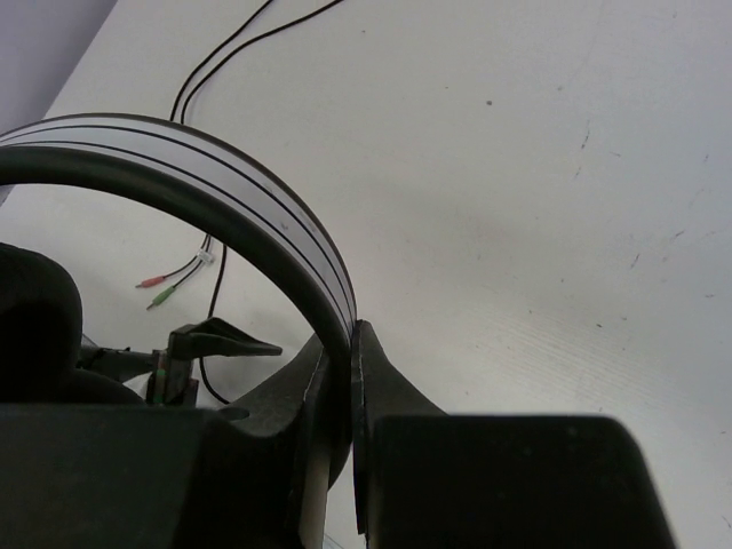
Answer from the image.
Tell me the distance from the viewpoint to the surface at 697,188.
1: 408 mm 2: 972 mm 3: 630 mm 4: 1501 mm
1: 408 mm
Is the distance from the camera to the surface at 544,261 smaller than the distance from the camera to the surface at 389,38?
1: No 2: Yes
2: Yes
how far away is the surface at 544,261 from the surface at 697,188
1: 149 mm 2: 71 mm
1: 149 mm
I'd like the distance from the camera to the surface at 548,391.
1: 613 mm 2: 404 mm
2: 404 mm
